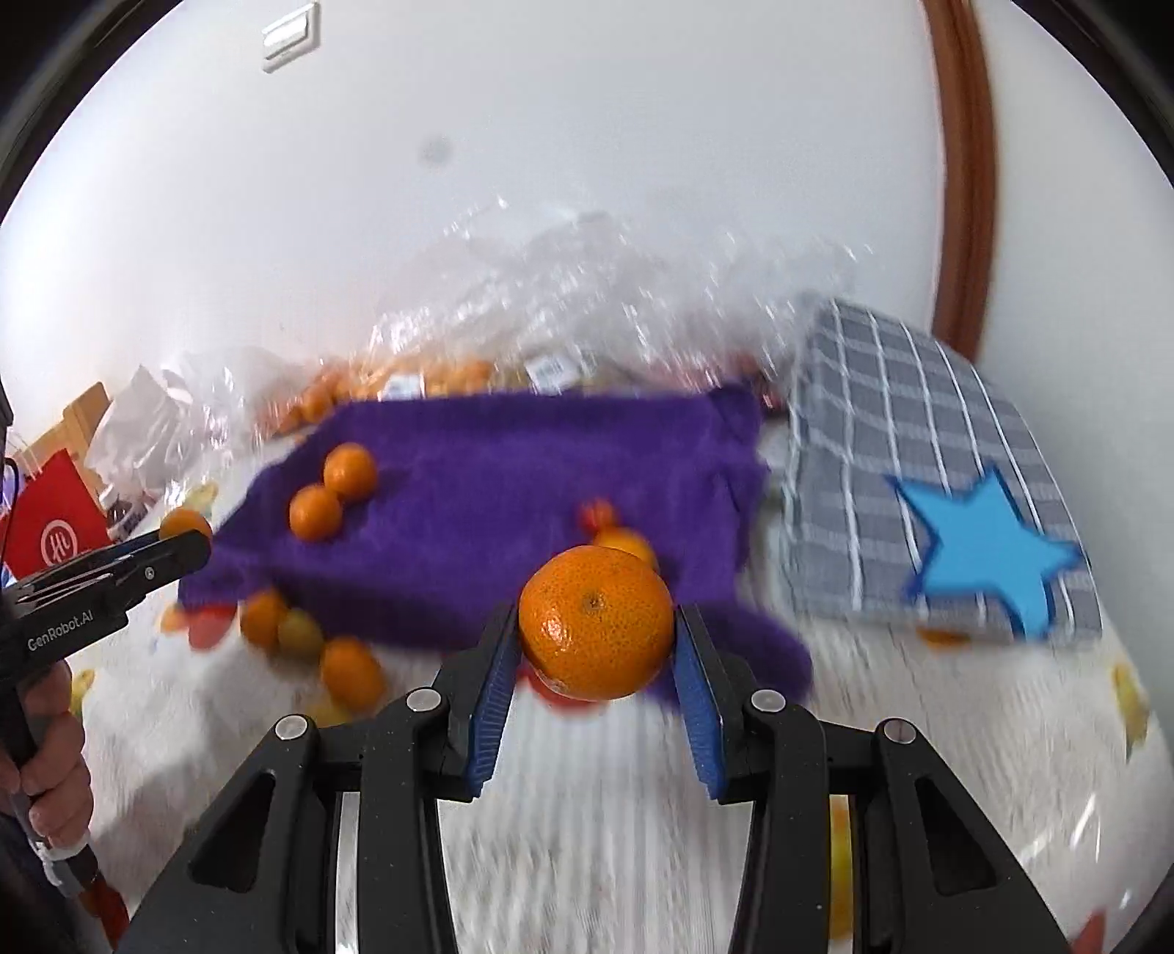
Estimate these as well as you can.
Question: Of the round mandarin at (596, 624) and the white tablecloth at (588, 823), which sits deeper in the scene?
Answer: the white tablecloth

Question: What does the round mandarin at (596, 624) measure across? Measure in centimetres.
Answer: ~3.9 centimetres

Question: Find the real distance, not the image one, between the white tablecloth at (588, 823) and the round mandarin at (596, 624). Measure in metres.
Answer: ~0.101 metres

